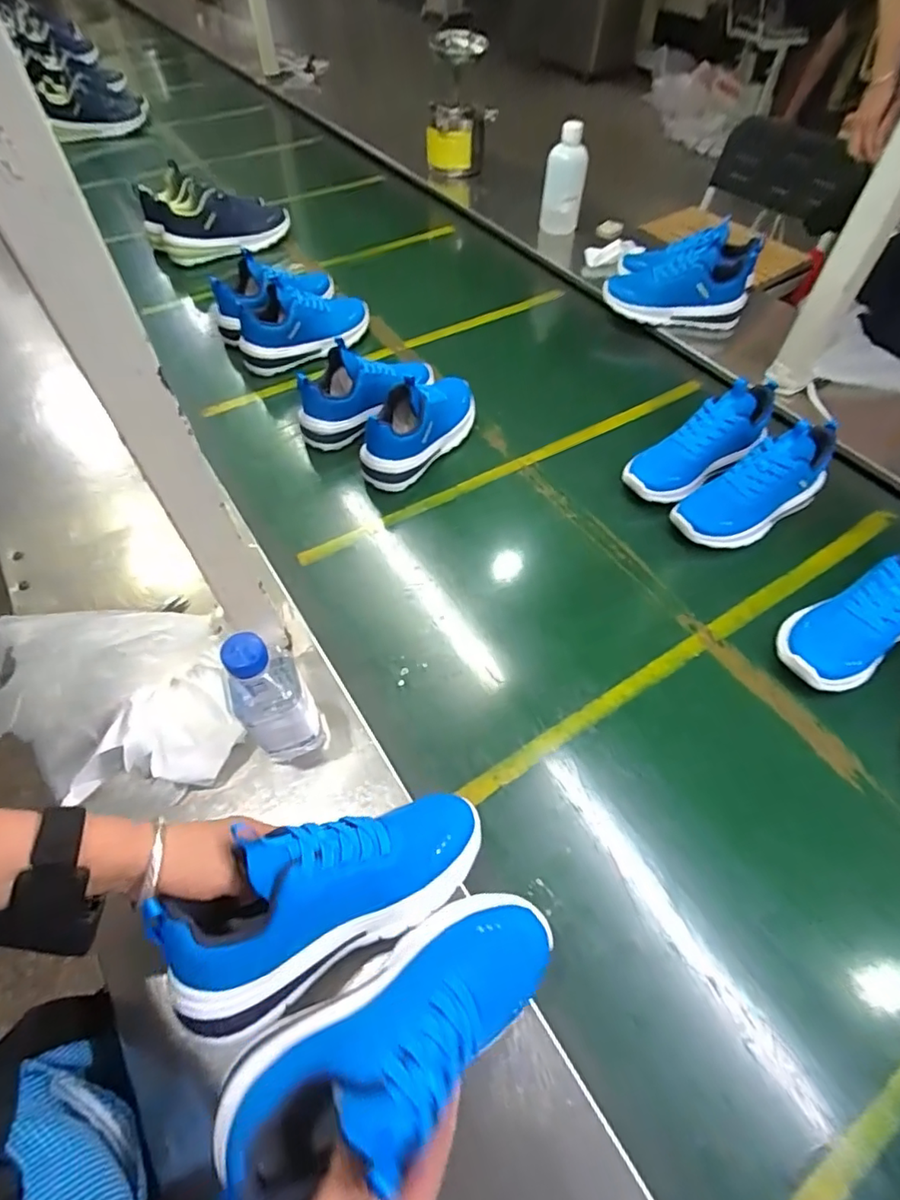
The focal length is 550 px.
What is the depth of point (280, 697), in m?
0.44
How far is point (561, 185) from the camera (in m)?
1.06
